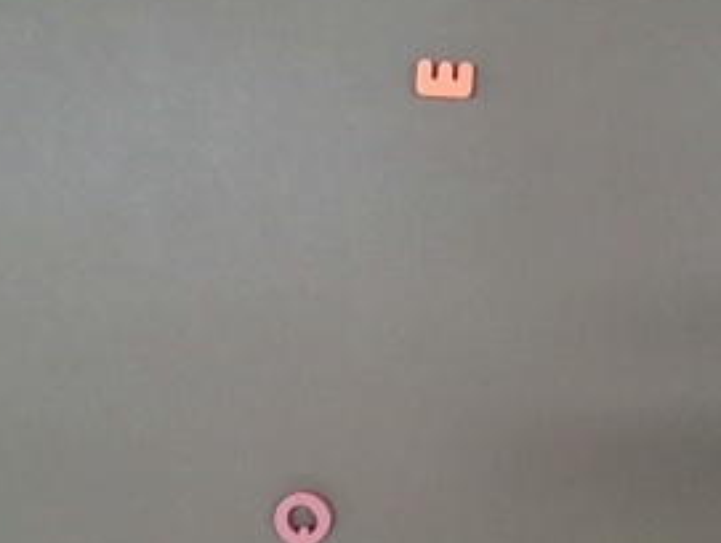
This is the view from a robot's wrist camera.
Give the depth of the spot at x=701, y=400 relative to the camera. [inches]
23.1in.
Can you tell how far the spot at x=631, y=110 is from the camera, in inches?
22.9in.
Determine whether the spot at x=131, y=480 is positioned at a distance of less than 10in from the camera.
No.
quick q: the spot at x=432, y=480 under 20in from the cam?
No.
I'm wondering how far the spot at x=631, y=110 is from the spot at x=246, y=355. [inches]
10.5in.
The spot at x=562, y=403 — depth, in inches?
23.5in.
